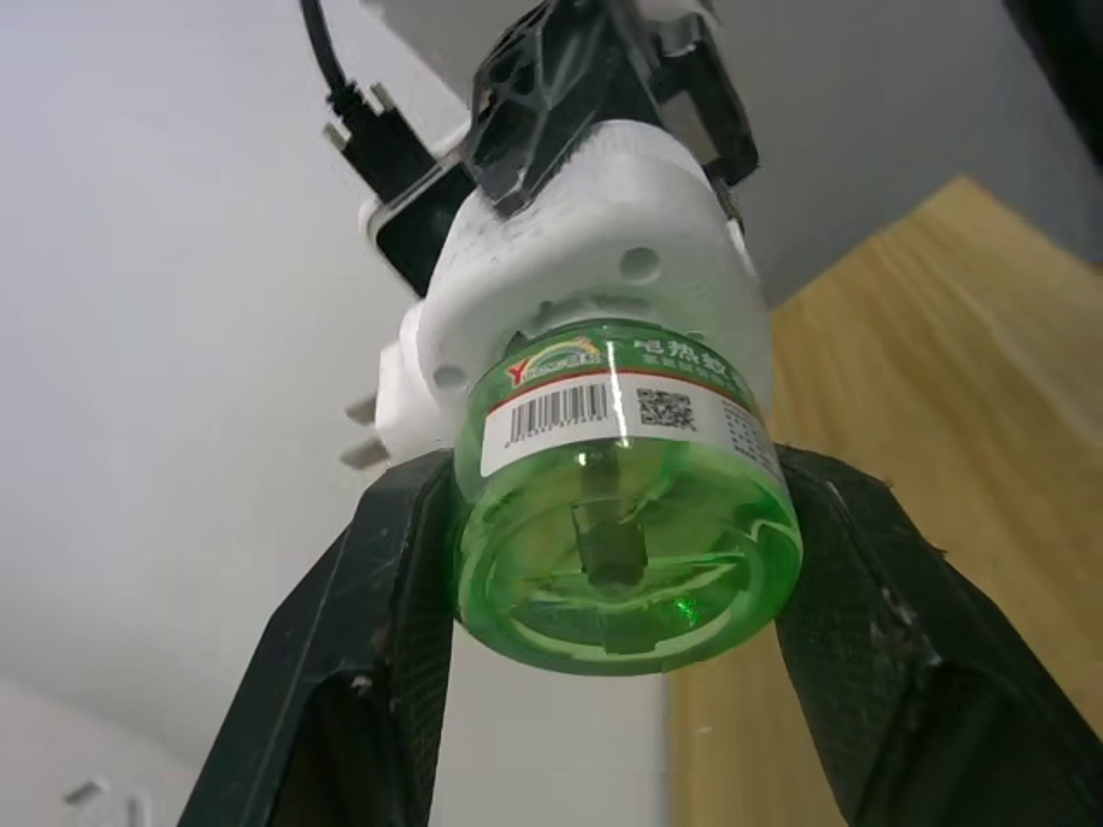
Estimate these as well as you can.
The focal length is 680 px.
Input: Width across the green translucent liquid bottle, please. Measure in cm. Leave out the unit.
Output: 3.6
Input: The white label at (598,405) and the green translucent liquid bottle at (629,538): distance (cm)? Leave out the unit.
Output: 1.5
